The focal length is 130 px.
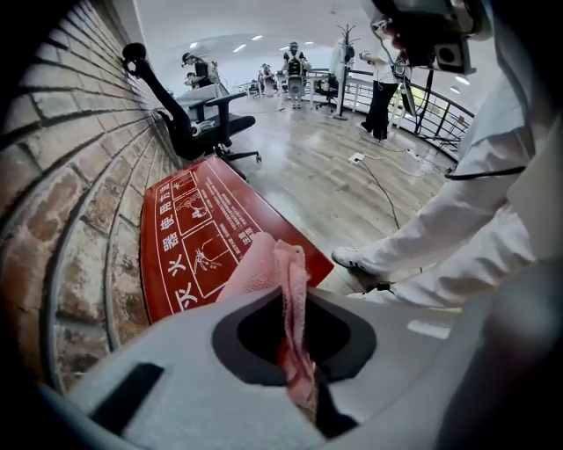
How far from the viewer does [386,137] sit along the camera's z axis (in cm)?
152.0

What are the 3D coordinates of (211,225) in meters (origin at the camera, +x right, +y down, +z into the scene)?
(-0.093, 0.003, 0.156)

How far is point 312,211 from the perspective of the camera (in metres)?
0.856

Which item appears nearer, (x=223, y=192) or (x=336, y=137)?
(x=223, y=192)

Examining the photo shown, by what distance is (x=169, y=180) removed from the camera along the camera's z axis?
23.1 centimetres

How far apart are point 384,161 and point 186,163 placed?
7.433ft

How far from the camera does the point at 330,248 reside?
70.9 centimetres

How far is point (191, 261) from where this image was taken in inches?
4.95

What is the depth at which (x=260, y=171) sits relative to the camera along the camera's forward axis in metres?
1.144

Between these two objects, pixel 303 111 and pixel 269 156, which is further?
pixel 303 111

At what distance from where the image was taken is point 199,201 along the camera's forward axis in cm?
18.2

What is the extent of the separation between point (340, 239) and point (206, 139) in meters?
1.057

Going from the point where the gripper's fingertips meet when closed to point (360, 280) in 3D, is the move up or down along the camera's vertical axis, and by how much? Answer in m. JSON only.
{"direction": "down", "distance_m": 0.246}

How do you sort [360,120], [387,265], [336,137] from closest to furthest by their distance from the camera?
[387,265] → [336,137] → [360,120]

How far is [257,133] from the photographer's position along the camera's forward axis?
174.2 centimetres

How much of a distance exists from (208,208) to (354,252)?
65.8 cm

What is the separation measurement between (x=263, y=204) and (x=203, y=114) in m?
1.381

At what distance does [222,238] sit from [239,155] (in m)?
1.208

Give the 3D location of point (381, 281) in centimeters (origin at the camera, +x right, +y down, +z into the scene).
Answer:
(51.3, 31.5, 58.0)

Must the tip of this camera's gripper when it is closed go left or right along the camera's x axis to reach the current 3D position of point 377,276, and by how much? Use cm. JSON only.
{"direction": "right", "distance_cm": 48.9}

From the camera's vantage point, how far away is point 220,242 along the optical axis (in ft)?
0.468

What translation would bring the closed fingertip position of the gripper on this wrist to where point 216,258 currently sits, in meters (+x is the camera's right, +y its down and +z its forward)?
(-0.081, -0.015, 0.020)

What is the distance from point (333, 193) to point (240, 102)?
196.45 inches

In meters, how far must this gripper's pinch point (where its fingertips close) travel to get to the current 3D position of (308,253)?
0.037

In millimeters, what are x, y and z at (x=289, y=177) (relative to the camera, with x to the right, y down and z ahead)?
(42, -382, 1071)

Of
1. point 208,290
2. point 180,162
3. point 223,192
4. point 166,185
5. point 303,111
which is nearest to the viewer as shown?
point 208,290

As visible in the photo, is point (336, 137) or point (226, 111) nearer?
point (226, 111)
